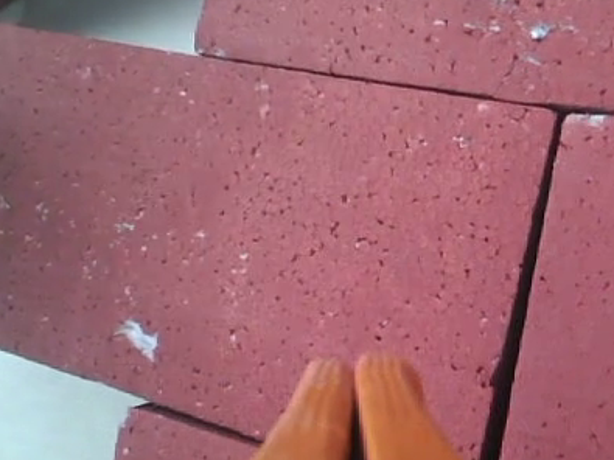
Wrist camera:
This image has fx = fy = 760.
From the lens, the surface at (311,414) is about 9.7 centimetres away.
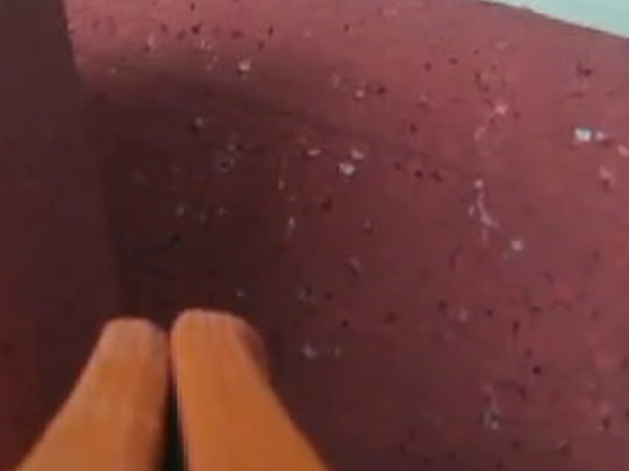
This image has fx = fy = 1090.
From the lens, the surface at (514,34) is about 20.7 centimetres away.
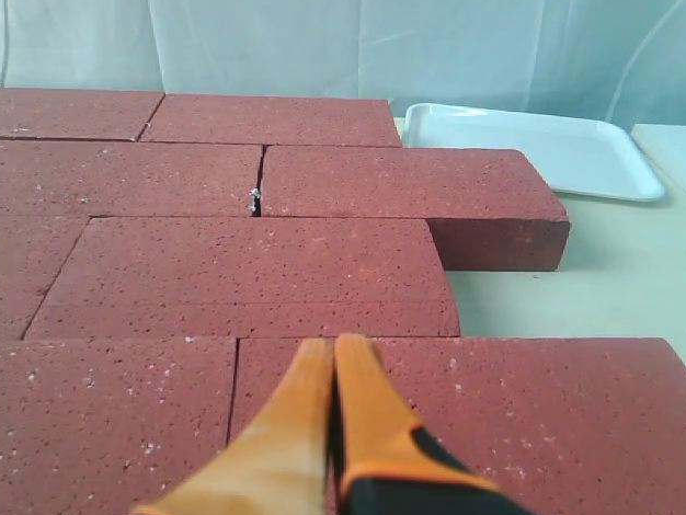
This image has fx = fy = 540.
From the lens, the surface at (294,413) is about 8.5 centimetres away.
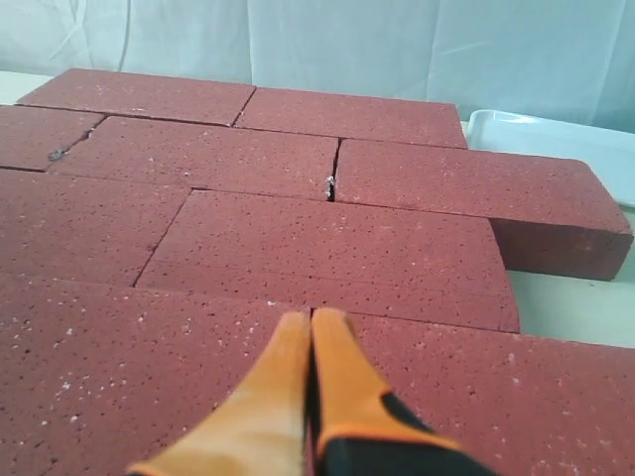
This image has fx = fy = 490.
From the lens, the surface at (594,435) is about 23.5 centimetres away.
